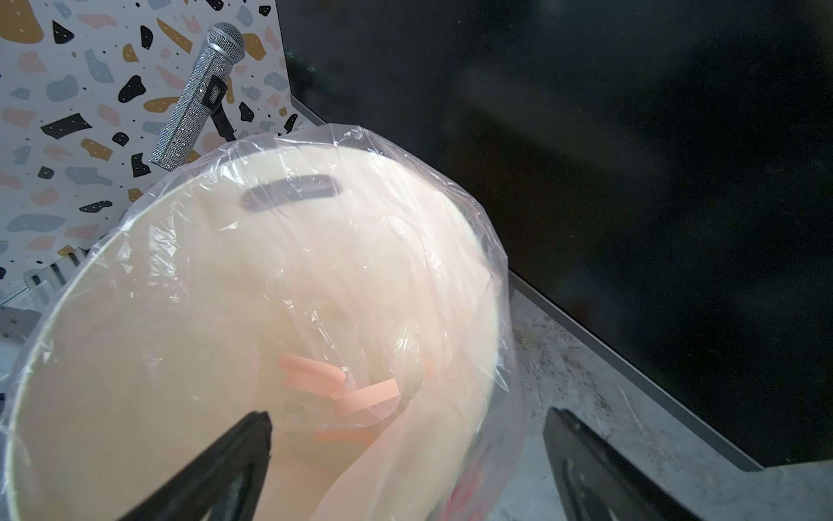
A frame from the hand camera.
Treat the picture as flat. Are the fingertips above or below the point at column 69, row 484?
above
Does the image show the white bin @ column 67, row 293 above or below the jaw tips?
above
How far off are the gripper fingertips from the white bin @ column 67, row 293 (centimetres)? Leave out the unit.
22.1
